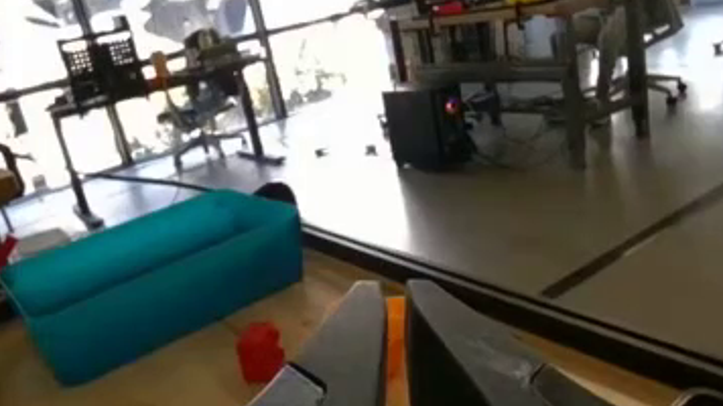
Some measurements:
**Question:** Pixel <311, 317> vs pixel <189, 143>: is the first one nearer the camera? Write 1 for yes and 0 for no.
**Answer:** 1

**Question:** Checking: how far is pixel <581, 240> from my camera right now?
**Answer:** 2.52 m

**Question:** I'd like the distance from the camera to pixel <445, 167>.
**Answer:** 3.68 m

**Question:** closer one? pixel <451, 400> / pixel <443, 222>
**Answer:** pixel <451, 400>

**Question:** Check: pixel <646, 155> nearer than 2 m to camera? Write 1 for yes and 0 for no.
**Answer:** 0

**Question:** Please give distance of pixel <646, 155> from pixel <581, 240>.
**Answer:** 1.03 m

